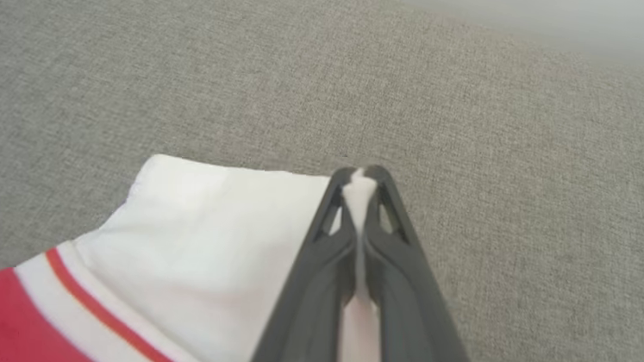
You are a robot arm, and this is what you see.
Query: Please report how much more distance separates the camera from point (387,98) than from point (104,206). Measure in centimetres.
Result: 3.2
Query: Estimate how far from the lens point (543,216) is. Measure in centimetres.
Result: 18.0
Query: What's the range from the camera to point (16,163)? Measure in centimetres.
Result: 19.0
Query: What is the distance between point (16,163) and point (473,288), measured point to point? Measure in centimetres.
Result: 19.5
